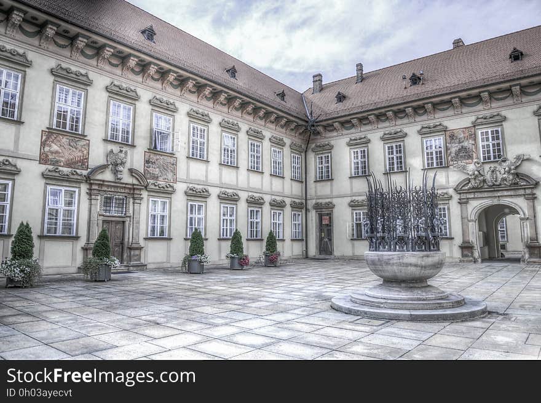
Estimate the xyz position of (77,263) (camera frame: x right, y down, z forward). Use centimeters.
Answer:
(-715, 230, 1445)

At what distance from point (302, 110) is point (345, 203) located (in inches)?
295

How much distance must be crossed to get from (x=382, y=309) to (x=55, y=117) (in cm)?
1337

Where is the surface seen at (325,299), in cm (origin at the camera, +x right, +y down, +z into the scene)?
(128, 227, 908)

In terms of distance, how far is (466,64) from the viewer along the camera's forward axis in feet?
76.1

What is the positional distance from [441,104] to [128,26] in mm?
17017

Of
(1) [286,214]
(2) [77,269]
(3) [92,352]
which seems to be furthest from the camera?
(1) [286,214]

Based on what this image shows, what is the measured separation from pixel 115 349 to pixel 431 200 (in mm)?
6344

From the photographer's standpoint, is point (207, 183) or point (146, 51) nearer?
point (146, 51)

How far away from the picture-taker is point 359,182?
80.5ft

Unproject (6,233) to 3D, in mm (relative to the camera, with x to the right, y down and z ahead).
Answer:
(-8683, 1051, 12852)

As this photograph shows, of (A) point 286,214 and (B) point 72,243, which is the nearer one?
(B) point 72,243

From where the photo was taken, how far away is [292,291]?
10461mm

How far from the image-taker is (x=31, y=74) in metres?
13.9

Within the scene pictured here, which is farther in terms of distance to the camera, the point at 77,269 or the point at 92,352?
the point at 77,269

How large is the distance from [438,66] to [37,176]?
2285 cm

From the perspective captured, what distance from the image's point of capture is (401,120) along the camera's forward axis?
23.5 meters

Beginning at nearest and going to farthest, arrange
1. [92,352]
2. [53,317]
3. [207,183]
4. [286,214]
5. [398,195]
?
[92,352], [53,317], [398,195], [207,183], [286,214]

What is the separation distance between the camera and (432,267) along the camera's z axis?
24.2ft

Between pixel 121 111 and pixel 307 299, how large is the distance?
1212 centimetres

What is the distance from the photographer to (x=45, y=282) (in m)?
12.0

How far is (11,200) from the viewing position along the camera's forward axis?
516 inches

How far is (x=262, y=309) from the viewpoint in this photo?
7758mm
